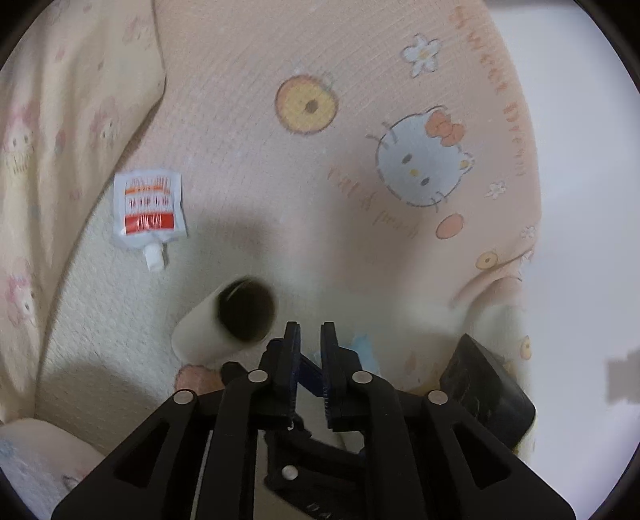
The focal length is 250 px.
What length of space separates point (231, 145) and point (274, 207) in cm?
8.0

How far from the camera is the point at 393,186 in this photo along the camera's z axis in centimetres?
31.9

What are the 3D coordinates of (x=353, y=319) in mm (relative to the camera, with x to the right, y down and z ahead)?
(50, 77, 347)

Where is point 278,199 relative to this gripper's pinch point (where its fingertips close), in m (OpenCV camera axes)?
(-0.042, -0.104, 0.119)

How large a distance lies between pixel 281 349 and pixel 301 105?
8.74 inches

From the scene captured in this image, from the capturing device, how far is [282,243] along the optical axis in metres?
0.27

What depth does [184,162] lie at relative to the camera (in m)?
0.20

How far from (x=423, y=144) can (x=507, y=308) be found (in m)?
0.45

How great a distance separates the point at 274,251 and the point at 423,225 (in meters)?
0.26

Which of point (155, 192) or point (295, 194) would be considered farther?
point (295, 194)

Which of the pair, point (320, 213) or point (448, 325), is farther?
point (448, 325)

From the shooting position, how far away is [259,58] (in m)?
0.16

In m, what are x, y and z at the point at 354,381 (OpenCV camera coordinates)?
(0.011, 0.038, 0.073)

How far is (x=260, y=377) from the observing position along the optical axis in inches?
2.89

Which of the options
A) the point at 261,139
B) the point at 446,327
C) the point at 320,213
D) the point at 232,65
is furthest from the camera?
the point at 446,327

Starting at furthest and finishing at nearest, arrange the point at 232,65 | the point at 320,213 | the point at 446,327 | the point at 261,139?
the point at 446,327
the point at 320,213
the point at 261,139
the point at 232,65

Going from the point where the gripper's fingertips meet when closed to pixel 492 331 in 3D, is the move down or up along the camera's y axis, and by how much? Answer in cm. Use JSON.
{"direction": "down", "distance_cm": 12.3}

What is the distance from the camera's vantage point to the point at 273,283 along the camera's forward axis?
0.27 m

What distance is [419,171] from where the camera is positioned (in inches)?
12.27

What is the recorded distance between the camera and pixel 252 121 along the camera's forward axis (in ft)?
0.65

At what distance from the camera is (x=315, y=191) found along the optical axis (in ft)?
0.88

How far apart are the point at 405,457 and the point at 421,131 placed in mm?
329

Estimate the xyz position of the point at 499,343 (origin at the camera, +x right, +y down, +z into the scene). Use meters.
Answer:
(0.422, 0.183, 0.441)

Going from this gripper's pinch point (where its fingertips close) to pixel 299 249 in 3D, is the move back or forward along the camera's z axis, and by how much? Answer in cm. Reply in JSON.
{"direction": "forward", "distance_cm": 16.0}

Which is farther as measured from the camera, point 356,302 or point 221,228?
point 356,302

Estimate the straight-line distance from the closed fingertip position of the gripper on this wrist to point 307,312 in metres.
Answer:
0.17

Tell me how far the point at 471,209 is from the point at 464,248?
0.349 ft
